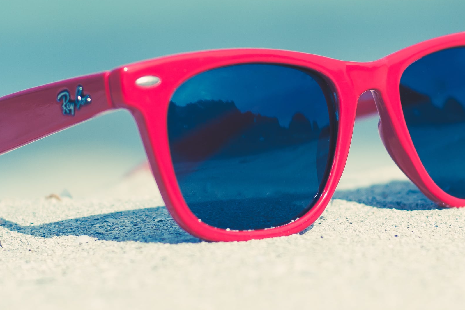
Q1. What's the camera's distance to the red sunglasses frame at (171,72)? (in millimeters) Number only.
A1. 302

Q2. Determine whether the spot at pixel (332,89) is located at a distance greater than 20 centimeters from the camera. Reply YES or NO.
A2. YES

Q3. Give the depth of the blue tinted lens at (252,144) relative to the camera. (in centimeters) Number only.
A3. 32.3

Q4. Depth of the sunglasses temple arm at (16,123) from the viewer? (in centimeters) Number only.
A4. 32.4

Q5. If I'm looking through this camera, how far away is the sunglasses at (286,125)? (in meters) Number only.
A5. 0.332

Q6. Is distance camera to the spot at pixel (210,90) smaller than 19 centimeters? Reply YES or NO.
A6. NO

